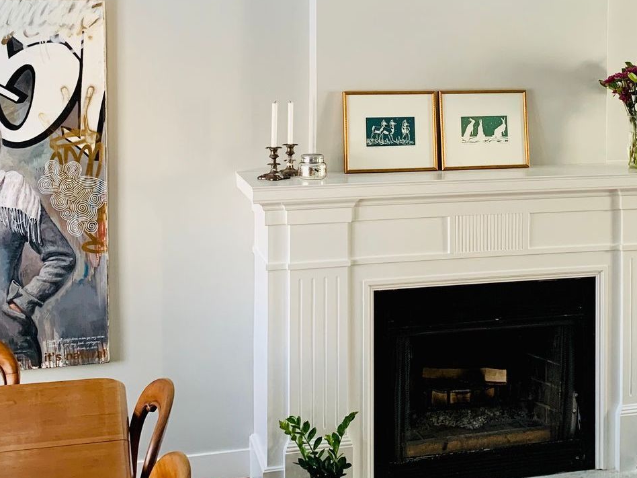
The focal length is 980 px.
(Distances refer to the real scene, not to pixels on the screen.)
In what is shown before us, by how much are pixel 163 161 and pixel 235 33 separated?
0.57 m

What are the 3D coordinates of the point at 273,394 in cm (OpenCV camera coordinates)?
(-17, 58, 373)

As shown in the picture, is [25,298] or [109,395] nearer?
[109,395]

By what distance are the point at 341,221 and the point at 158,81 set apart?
35.7 inches

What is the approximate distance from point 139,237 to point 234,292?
43 cm

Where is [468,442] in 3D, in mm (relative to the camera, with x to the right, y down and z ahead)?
(602, 813, 3964)

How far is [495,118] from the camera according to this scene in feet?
13.0

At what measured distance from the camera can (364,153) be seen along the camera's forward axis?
3.88 metres

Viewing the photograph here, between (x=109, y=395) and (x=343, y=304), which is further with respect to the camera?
(x=343, y=304)

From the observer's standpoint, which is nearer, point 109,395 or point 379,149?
point 109,395

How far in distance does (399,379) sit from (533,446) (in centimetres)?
64

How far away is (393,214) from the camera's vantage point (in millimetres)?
3691

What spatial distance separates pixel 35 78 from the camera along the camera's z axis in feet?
12.2

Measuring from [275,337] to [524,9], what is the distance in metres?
1.67

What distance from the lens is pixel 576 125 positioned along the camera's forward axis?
409cm

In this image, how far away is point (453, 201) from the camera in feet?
12.2

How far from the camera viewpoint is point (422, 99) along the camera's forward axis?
3913mm

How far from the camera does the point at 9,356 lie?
3.16 m

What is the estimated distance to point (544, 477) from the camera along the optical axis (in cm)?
396

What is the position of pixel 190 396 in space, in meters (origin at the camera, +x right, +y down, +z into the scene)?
(-0.51, 0.63, 4.03)

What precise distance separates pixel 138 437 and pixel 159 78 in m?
1.61
